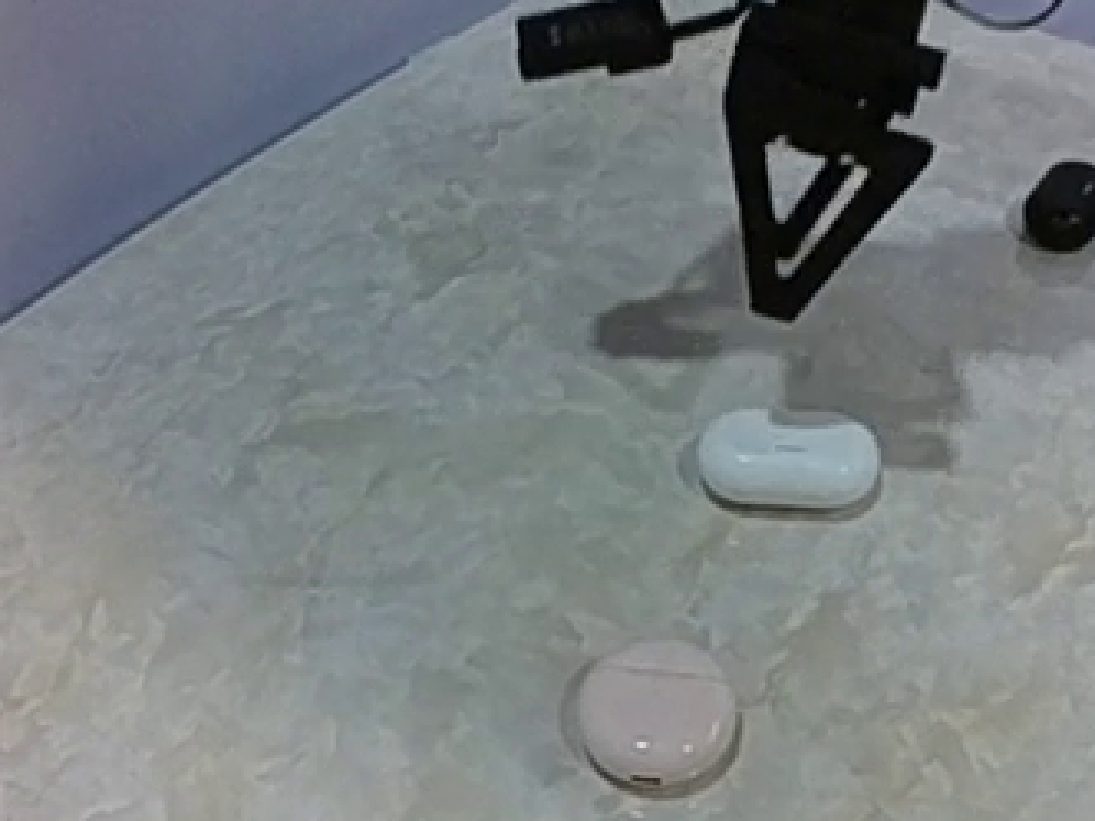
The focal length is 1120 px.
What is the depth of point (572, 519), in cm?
41.4
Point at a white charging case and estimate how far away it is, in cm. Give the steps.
Position in the image: (756, 463)
Endpoints: (697, 459), (878, 459)
Apparent size = 878 - 697 = 181 px
Real size ≈ 6.7 cm
Depth = focal length * real size / apparent size = 1120 * 6.7 / 181 = 41.5 cm
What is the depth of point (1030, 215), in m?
0.51
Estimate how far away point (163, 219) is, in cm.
60.1
